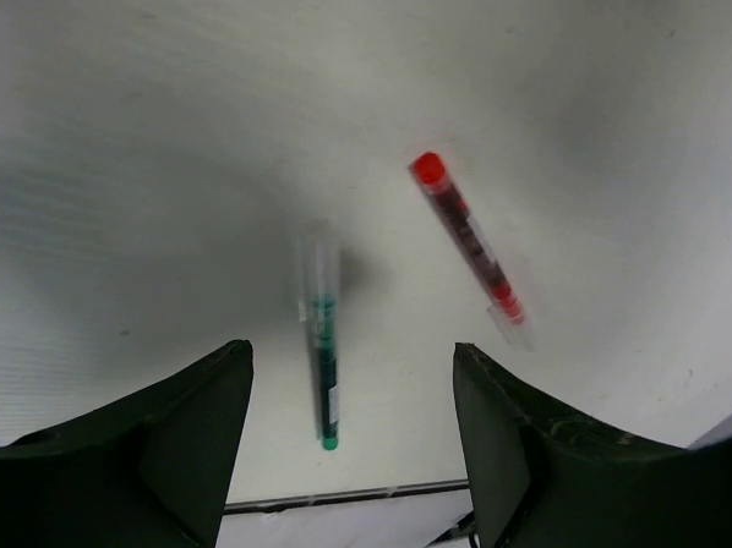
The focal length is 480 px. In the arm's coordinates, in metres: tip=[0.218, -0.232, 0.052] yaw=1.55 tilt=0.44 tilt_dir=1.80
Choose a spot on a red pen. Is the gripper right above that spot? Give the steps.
Red pen: pixel (430, 171)
Going straight down, the gripper lands at: (311, 278)
Gap right in the image ≈ 0.041 m
Gap up in the image ≈ 0.037 m
Image right, in the arm's axes = (cos(yaw), sin(yaw)) = (cos(1.55), sin(1.55)) = (0.021, 1.000)
Image up, in the arm's axes = (-sin(yaw), cos(yaw)) = (-1.000, 0.021)
Move = gap right × image right + gap up × image up = 0.041 × (0.021, 1.000) + 0.037 × (-1.000, 0.021) = (-0.036, 0.042) m
Target = tip + move = (0.218, -0.232) + (-0.036, 0.042) = (0.182, -0.190) m
Length of the move = √((-0.036)² + 0.042²) = 0.055 m
Lined up (within 0.02 m)? 0.055 ≥ 0.02, so no
